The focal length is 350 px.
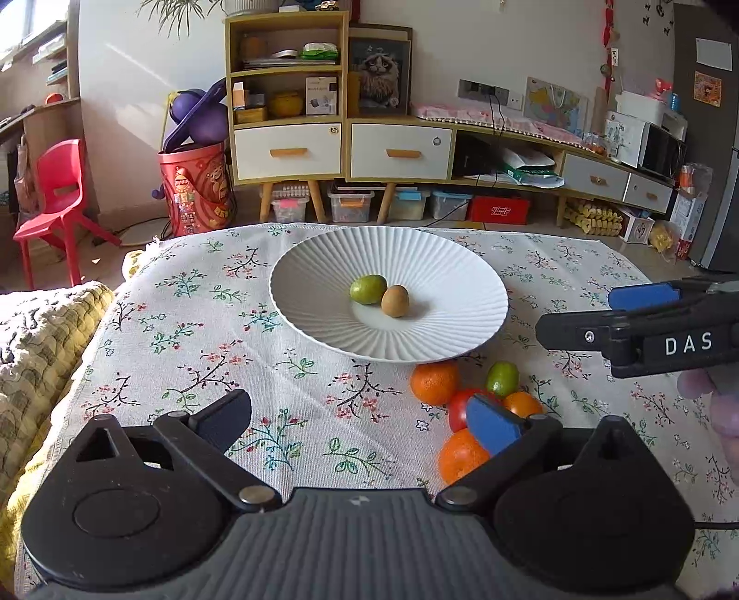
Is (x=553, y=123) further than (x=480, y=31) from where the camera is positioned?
Yes

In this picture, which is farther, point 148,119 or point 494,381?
point 148,119

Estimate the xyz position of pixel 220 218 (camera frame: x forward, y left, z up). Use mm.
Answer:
(1163, 514, 361)

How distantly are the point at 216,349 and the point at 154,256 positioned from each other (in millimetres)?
204

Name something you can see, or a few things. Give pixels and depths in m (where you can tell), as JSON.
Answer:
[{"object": "red bin", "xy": [196, 187], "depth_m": 1.043}, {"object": "yellow knitted blanket", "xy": [42, 332]}, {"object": "brown fruit", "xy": [395, 301], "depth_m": 0.298}, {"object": "white ribbed plate", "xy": [444, 267], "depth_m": 0.343}, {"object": "red tomato", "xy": [460, 408]}, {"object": "floral cloth", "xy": [208, 332], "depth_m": 0.285}]

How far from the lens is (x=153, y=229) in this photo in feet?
3.997

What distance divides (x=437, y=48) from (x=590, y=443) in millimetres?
1517

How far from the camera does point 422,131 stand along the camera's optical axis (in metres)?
1.045

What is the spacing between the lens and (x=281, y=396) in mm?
237

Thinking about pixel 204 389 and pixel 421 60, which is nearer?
pixel 204 389

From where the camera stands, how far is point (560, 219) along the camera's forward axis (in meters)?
1.358

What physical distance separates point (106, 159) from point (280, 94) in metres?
0.849

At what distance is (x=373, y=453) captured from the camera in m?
0.205

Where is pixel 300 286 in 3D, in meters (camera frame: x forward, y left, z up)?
(0.303, 0.053, 0.026)

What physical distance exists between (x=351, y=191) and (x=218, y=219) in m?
0.502

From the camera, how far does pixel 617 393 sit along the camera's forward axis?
243mm

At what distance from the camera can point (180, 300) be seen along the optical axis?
314 mm

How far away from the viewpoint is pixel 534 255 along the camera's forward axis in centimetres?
45.6
